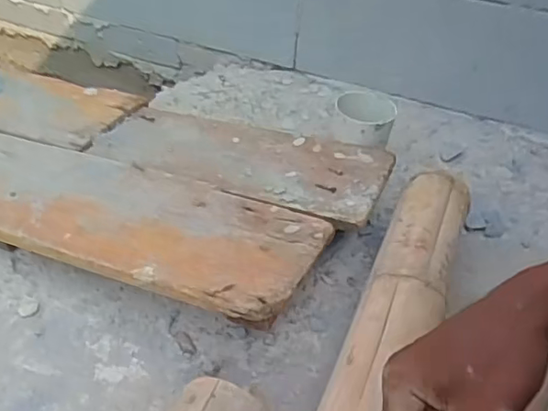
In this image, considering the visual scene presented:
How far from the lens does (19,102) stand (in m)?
0.932

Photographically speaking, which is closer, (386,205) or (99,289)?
(99,289)

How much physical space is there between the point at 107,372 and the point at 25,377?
0.089m

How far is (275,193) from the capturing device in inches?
29.10

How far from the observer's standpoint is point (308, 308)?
70.7 cm

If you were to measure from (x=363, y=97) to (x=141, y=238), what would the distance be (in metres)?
0.391

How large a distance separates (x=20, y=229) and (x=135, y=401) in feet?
0.827

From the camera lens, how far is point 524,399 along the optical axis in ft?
1.060

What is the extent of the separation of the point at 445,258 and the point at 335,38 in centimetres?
56.1

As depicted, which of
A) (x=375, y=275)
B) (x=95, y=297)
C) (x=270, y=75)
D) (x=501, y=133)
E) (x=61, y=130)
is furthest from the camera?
(x=270, y=75)

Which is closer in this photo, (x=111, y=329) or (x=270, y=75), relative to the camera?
(x=111, y=329)

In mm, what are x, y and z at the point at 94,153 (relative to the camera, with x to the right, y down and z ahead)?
(-263, -76, 810)

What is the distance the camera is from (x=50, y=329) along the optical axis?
65.1 cm

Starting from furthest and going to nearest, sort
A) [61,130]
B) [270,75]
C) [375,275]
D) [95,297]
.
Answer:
[270,75], [61,130], [95,297], [375,275]

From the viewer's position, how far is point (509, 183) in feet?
3.007

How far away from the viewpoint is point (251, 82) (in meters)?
1.110

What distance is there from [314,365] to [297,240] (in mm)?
144

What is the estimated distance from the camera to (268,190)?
0.742 m

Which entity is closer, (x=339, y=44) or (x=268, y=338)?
(x=268, y=338)

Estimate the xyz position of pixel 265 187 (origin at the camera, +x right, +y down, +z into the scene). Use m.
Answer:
(-0.012, -0.023, 0.748)

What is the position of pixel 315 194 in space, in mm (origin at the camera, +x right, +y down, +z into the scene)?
(52, -14, 737)

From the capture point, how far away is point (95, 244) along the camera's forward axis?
2.126ft

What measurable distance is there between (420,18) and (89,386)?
0.777m
